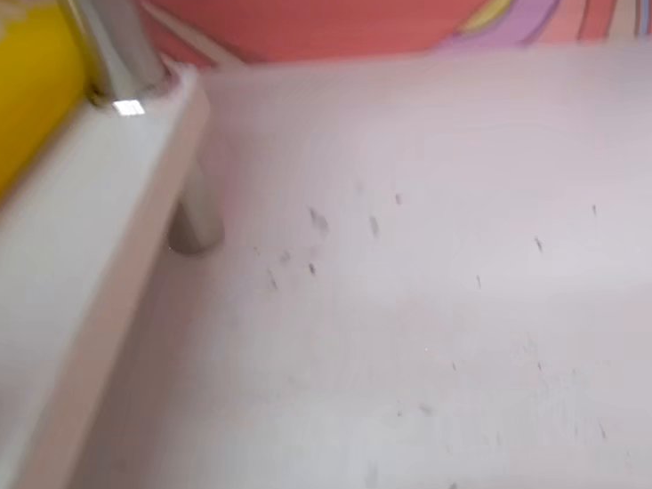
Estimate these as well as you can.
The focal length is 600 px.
Query: How far is the surface at 472,292 from where the picture was taken? Tell me briefly.
Result: It's roughly 9 inches from the lens.
Query: I need to know which of the surface at 271,482 and the surface at 369,230 is farther from the camera. Tell me briefly.
Result: The surface at 369,230 is the farther one.
Query: ok so the surface at 576,420 and the surface at 507,314, which one is further away from the camera in this shot
Tell me briefly.
Result: That would be the surface at 507,314.
Query: Let me check the distance from the surface at 576,420 to the surface at 472,292. Tell me briefly.
Result: I'd say 3 inches.
